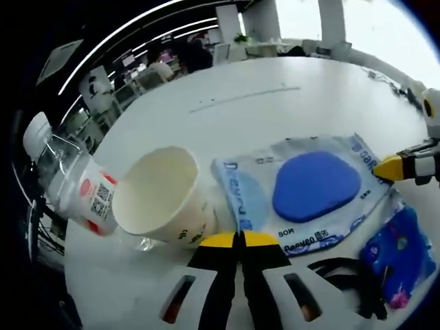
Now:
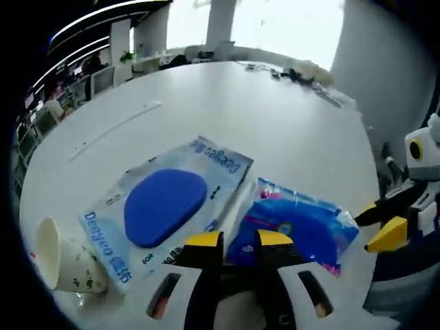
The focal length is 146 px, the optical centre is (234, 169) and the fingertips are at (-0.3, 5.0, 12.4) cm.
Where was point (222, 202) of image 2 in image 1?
[371, 204]
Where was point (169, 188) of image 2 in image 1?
[330, 172]
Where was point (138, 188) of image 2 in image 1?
[296, 160]
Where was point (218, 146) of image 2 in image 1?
[372, 153]
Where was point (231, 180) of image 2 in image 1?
[379, 189]
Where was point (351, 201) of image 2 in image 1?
out of view
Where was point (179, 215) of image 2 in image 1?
[333, 202]
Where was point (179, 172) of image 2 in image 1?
[339, 161]
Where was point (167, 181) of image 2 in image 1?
[326, 164]
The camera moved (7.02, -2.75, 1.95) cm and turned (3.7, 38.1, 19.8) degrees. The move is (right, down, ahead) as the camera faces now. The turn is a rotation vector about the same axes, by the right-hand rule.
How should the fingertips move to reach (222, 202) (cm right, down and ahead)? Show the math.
In image 1: (371, 204)
Lens distortion: too large to triangulate
Estimated depth ≈ 15.3 cm
Right of the camera = (x - centre x) * depth / focal length = (222 - 234) * 15.3 / 146 = -1.3 cm
Down from the camera = (y - centre y) * depth / focal length = (202 - 169) * 15.3 / 146 = 3.5 cm
Offset = (right, down, depth) - fingertips = (-1.3, 3.5, 15.3) - (-0.3, 5.0, 12.4) = (-1.0, -1.5, 2.9) cm
Between the fingers? no
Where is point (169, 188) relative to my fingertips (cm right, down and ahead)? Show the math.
In image 1: (330, 172)
Lens distortion: too large to triangulate
Estimated depth ≈ 15.6 cm
Right of the camera ≈ -7.5 cm
Down from the camera ≈ 2.1 cm
Offset = (right, down, depth) - fingertips = (-7.5, 2.1, 15.6) - (-0.3, 5.0, 12.4) = (-7.2, -2.9, 3.2) cm
Between the fingers? no
